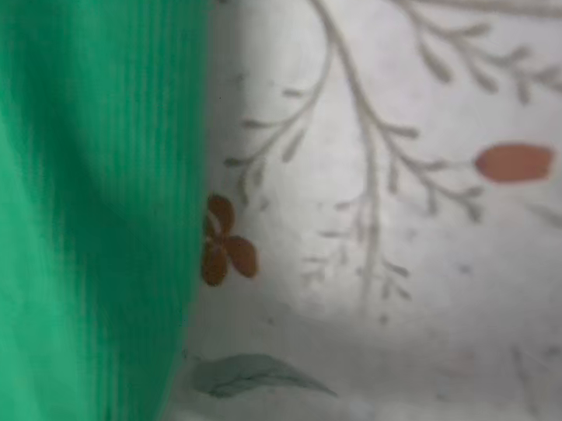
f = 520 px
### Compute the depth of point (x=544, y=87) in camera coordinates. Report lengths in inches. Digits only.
3.3

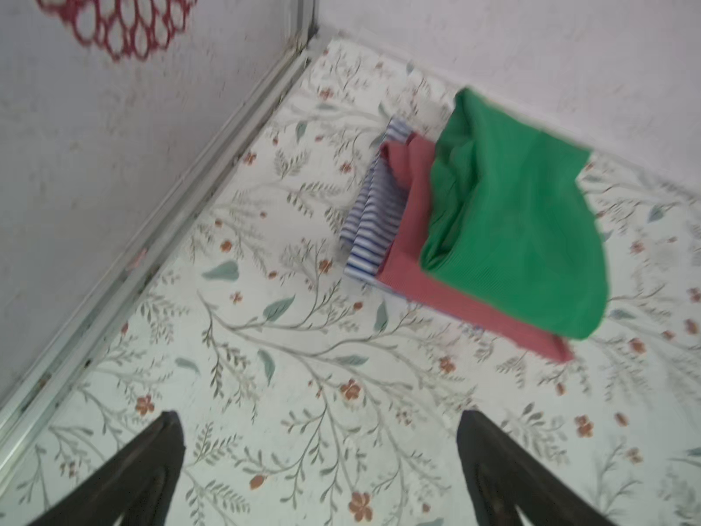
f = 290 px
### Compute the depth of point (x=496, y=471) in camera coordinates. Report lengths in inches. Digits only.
3.2

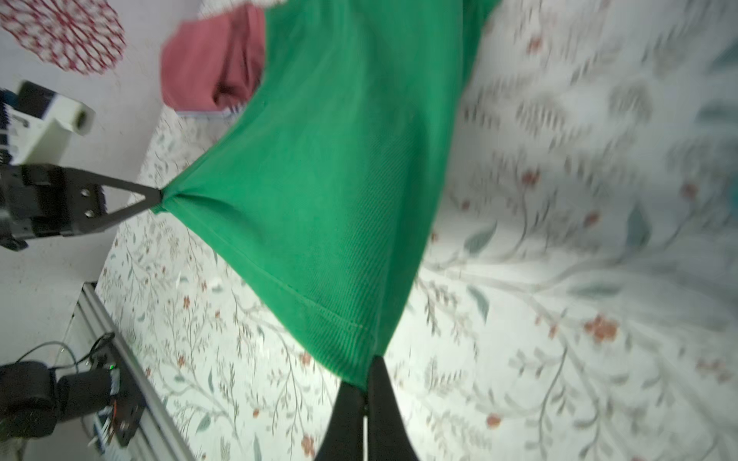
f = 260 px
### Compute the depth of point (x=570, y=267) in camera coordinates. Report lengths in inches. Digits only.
7.2

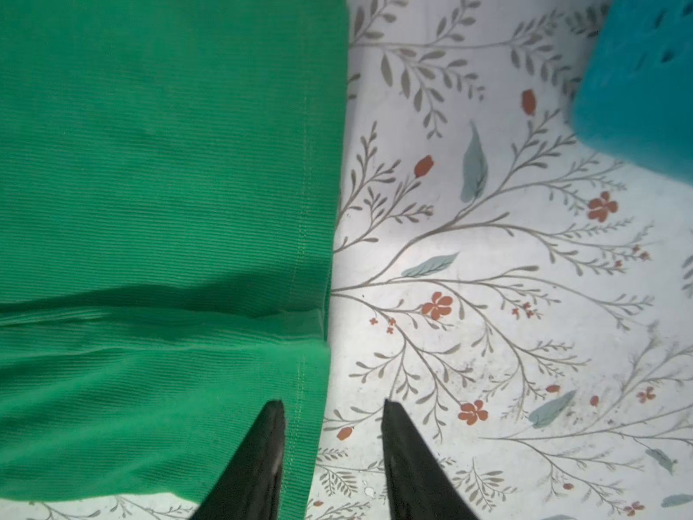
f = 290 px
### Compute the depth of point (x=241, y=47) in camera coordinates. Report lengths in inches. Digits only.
4.4

